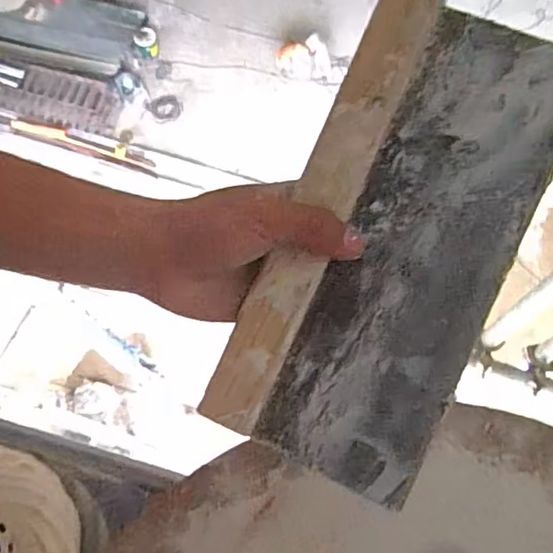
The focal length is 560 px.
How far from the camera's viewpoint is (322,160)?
0.948ft

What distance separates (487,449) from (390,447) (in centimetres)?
18.5

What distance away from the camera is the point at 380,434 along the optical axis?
0.917ft

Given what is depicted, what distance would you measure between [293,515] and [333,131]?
0.930 ft

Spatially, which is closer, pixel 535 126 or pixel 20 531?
pixel 535 126

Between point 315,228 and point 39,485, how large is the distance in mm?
292

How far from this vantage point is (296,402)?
0.291 metres

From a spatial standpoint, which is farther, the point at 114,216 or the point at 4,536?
the point at 4,536

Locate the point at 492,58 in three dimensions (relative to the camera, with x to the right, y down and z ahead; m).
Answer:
(0.112, -0.112, 0.286)

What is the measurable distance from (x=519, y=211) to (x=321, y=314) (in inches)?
4.42

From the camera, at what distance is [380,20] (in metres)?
0.289

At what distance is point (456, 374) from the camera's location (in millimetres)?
275

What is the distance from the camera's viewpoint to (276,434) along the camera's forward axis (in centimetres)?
29.2

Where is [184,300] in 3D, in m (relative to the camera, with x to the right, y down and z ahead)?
(-0.049, 0.013, 0.296)

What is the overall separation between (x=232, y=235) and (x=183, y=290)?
41mm

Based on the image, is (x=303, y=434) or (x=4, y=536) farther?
(x=4, y=536)

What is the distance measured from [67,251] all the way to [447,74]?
0.215 metres

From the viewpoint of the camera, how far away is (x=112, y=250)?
0.284 meters

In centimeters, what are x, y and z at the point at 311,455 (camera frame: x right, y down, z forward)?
(1.8, 9.2, 28.6)

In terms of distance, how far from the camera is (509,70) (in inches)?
11.16

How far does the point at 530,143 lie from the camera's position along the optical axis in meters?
0.278
